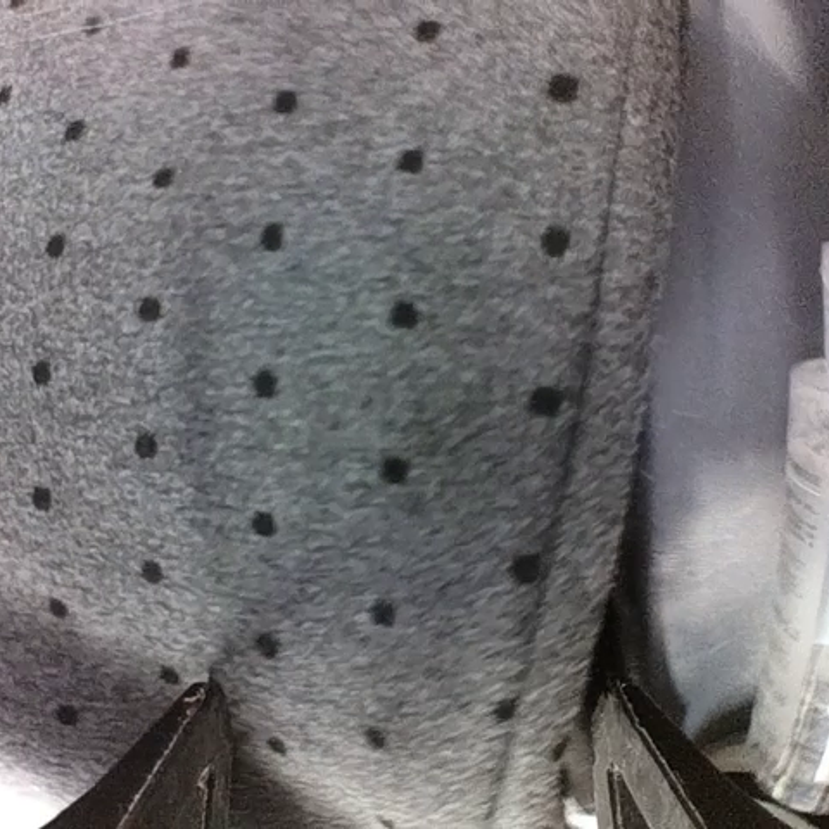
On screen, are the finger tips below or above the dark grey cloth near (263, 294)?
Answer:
below
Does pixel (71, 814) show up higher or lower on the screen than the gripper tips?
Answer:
lower
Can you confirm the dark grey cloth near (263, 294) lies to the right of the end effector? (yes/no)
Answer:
no
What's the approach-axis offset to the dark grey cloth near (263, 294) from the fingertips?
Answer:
about 0.033 m
